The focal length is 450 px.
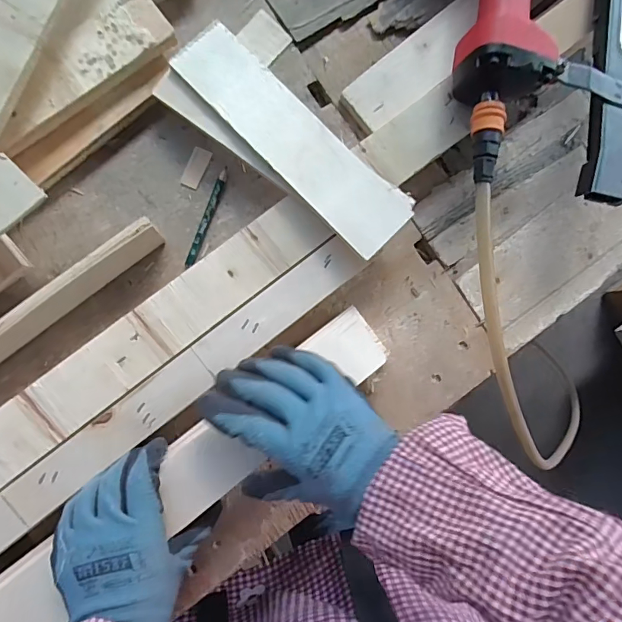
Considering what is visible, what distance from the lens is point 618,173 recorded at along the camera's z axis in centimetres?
37.9

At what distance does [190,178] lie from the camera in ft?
1.321

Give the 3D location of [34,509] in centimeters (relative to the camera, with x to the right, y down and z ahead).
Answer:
(-21.6, 15.5, 34.9)

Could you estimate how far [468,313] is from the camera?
433mm

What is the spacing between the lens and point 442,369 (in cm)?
43.2

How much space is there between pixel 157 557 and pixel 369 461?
6.51 inches

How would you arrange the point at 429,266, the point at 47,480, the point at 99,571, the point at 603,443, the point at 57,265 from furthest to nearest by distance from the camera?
the point at 603,443, the point at 429,266, the point at 57,265, the point at 47,480, the point at 99,571

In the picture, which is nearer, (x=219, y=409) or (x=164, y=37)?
(x=219, y=409)

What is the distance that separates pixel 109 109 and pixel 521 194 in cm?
38.7

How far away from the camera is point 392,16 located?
0.426 metres

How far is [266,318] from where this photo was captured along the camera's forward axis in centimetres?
37.7

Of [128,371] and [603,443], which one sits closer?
[128,371]

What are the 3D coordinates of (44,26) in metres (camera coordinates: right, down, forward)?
(-0.199, -0.212, 0.333)

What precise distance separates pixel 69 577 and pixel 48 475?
80 millimetres

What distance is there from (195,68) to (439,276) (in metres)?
0.282

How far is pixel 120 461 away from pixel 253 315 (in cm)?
15.4

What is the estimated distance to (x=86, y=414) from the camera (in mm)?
353

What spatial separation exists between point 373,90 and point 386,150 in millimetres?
67

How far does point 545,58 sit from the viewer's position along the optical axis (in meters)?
0.349

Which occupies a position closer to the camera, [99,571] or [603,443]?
[99,571]

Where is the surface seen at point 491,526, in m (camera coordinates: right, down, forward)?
(0.101, 0.121, 0.252)

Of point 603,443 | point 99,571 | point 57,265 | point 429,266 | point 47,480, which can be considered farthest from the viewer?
point 603,443

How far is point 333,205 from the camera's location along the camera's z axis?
363 millimetres
